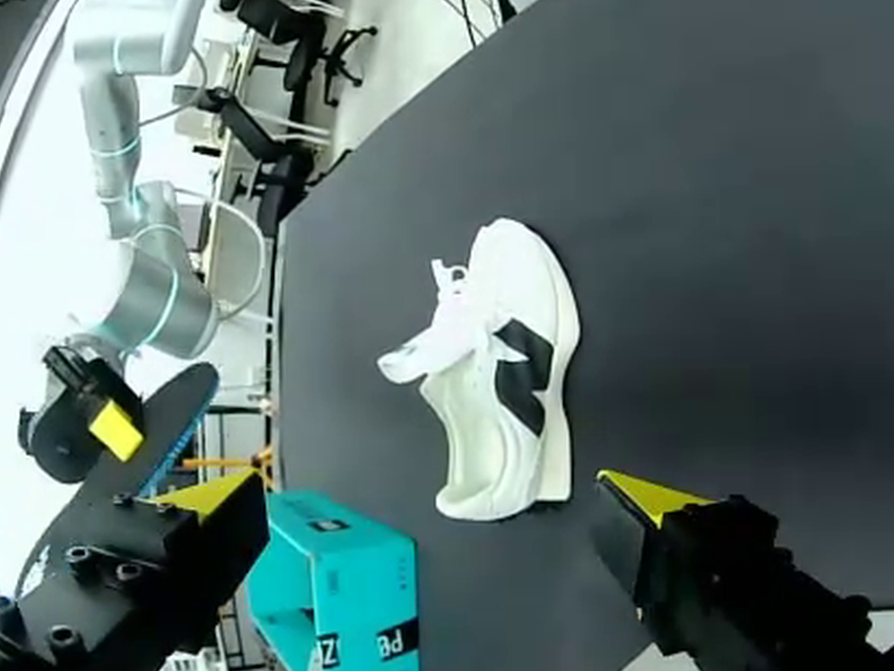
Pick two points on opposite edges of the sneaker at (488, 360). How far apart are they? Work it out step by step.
Physical size ≈ 24.0 cm
Endpoints: (451, 268), (546, 500)
Size in pixels = √((546 - 451)² + (500 - 268)²) = 251 px
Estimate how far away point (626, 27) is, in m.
0.389
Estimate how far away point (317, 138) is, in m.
3.233
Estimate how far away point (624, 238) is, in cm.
38.7
